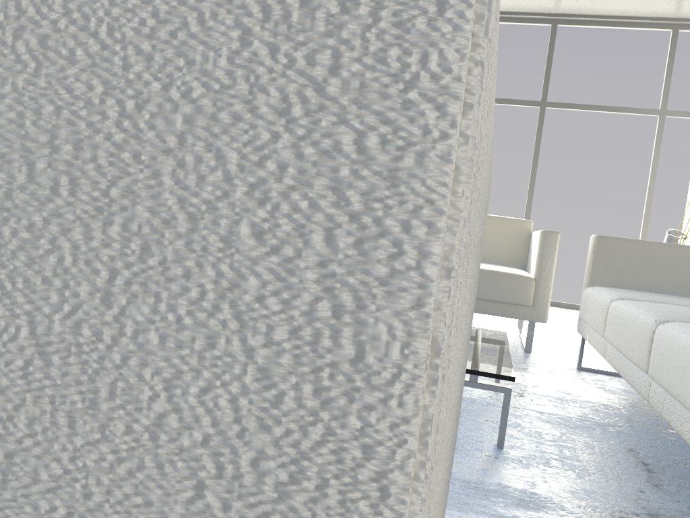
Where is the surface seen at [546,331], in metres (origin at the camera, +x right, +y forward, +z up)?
(1.23, 3.66, -0.44)

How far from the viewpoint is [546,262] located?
2819 mm

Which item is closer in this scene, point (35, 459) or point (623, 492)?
point (35, 459)

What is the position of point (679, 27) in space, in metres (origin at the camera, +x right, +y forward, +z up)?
(2.77, 4.94, 1.91)

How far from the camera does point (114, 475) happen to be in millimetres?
178

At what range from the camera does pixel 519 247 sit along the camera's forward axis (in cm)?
341

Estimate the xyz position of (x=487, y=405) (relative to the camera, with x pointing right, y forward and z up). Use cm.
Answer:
(44, 186, -45)

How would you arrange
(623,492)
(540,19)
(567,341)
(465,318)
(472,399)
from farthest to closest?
(540,19) > (567,341) > (472,399) > (623,492) > (465,318)

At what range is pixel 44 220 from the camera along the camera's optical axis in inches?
7.1

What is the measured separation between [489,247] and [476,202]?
10.9 feet

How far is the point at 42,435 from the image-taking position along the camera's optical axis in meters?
0.18

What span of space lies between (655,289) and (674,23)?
3.50m

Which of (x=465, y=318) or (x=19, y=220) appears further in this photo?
(x=465, y=318)

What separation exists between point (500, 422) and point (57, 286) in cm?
144

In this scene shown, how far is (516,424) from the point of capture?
5.56 ft

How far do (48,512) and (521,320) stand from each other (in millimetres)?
3614

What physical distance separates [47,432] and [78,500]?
0.07 feet

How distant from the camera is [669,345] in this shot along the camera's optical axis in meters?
1.32

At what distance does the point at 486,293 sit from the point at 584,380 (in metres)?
0.64

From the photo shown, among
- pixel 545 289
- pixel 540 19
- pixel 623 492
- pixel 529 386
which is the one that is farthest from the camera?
pixel 540 19

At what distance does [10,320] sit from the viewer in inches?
7.3

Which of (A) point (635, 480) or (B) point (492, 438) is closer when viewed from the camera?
(A) point (635, 480)

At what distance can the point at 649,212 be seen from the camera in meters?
5.03
